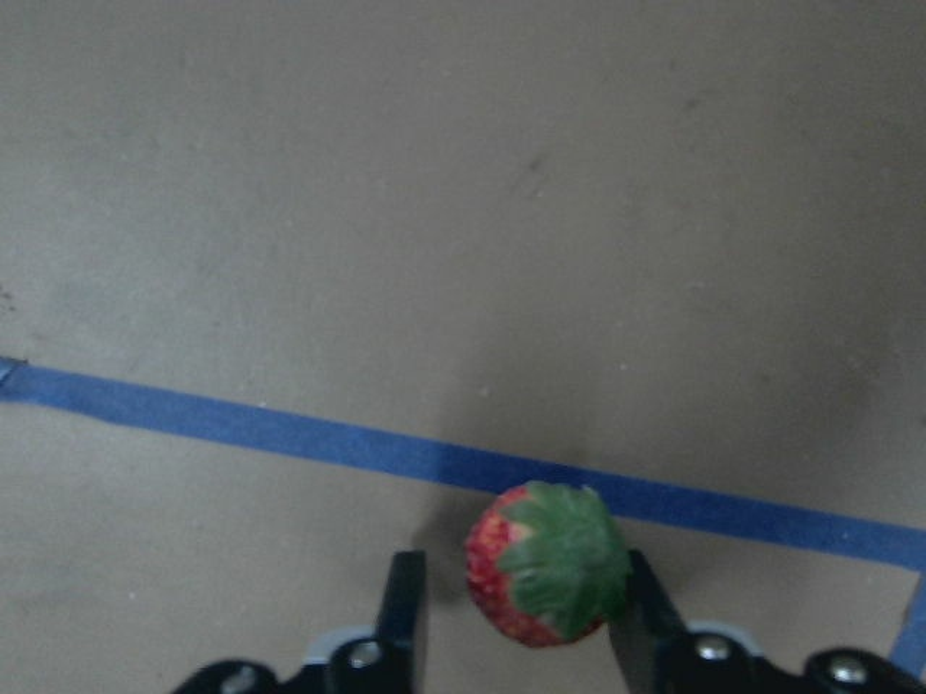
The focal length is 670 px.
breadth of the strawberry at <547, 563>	31 millimeters
